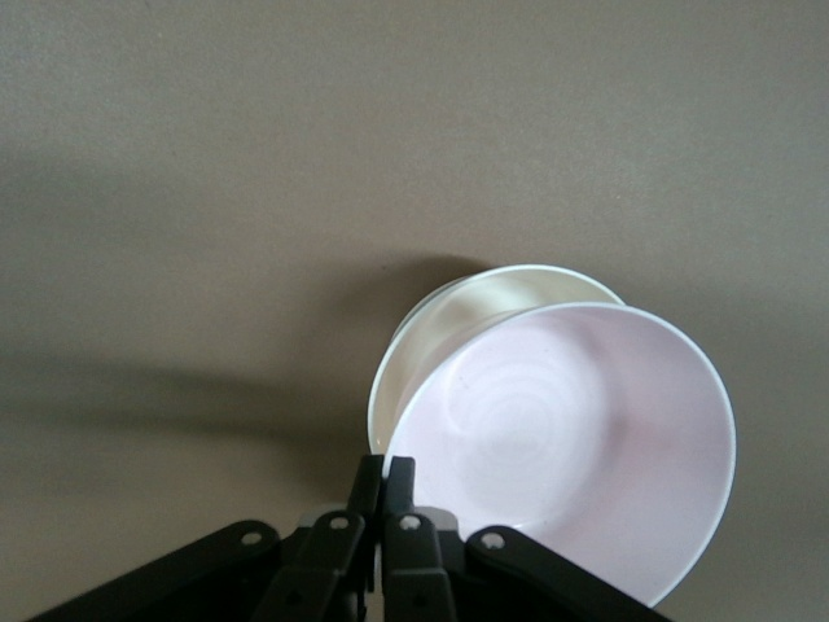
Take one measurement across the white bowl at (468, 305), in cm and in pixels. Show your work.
True size ≈ 10.3 cm
Edges: (369, 396), (571, 269)
Size in the image = √((571 - 369)² + (396 - 269)²) = 239 px
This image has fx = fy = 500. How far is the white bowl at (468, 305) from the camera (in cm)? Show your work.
Depth = focal length × true size / size in the image = 500 × 10.3 / 239 = 21.5 cm
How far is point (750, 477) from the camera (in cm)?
27.8
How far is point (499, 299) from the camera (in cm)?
21.1
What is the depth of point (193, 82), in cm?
18.6
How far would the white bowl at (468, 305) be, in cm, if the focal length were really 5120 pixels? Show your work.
Depth = focal length × true size / size in the image = 5120 × 10.3 / 239 = 220.7 cm
